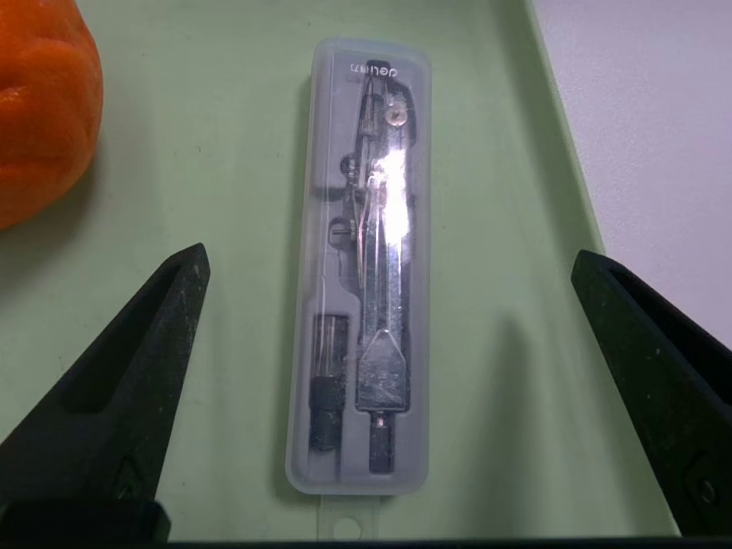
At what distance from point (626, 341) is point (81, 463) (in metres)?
0.099

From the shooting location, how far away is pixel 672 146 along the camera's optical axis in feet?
0.579

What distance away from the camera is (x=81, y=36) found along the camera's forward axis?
0.108m

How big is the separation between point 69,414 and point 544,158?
15.1 centimetres

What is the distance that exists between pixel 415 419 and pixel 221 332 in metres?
0.058

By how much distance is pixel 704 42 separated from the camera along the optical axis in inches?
7.43

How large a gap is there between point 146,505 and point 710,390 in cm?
8.6

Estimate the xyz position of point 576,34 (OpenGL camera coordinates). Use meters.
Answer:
(0.077, 0.088, -0.180)

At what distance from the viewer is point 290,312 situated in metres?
0.142

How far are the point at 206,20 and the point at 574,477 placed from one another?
0.181 metres

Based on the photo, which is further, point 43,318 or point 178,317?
point 43,318

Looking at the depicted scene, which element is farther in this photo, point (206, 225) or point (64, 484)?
point (206, 225)

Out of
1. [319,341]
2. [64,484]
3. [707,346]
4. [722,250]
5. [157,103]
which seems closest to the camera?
[64,484]

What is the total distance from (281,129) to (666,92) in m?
0.141

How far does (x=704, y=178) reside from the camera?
17.6cm

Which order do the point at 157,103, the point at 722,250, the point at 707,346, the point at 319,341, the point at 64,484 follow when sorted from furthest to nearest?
the point at 722,250
the point at 157,103
the point at 319,341
the point at 707,346
the point at 64,484

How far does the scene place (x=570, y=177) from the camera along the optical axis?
160 millimetres

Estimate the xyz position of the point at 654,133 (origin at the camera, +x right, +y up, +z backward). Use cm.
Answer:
(10.3, 5.0, -17.6)

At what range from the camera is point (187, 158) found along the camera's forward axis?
146 mm

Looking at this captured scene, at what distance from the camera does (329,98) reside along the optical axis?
0.144m

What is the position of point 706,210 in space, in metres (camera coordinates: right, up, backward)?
(0.119, 0.023, -0.173)

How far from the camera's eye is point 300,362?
128mm
